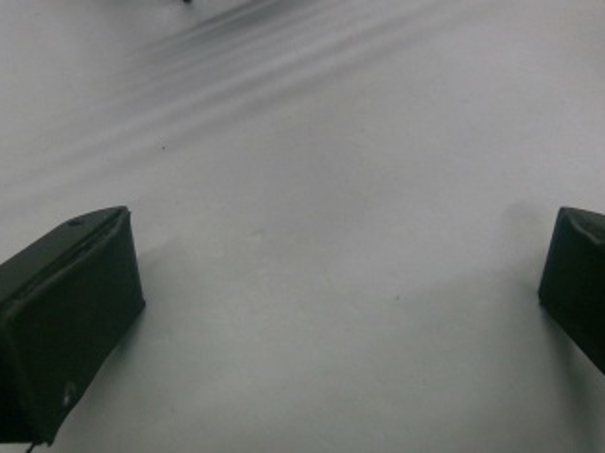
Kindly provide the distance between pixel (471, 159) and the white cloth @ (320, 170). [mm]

~42 millimetres

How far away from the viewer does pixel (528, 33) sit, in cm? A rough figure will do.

~13 centimetres

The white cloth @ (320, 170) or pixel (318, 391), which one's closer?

pixel (318, 391)

